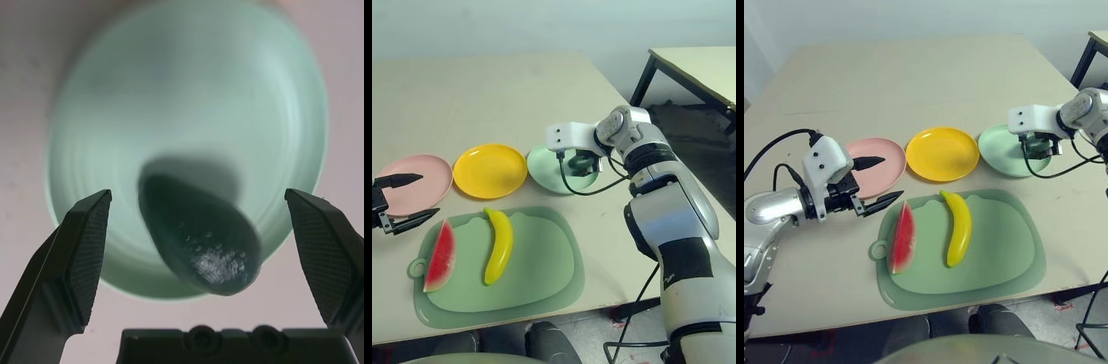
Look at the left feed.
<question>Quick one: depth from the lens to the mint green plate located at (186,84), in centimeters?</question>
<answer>Roughly 18.7 cm</answer>
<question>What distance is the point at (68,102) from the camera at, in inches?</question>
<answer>Roughly 6.5 in</answer>
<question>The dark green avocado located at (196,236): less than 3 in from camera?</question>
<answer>No</answer>
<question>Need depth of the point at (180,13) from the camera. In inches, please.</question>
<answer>Roughly 6.4 in</answer>
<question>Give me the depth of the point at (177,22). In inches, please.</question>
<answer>Roughly 6.5 in</answer>
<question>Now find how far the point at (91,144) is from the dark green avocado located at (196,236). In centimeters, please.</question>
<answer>Roughly 8.2 cm</answer>
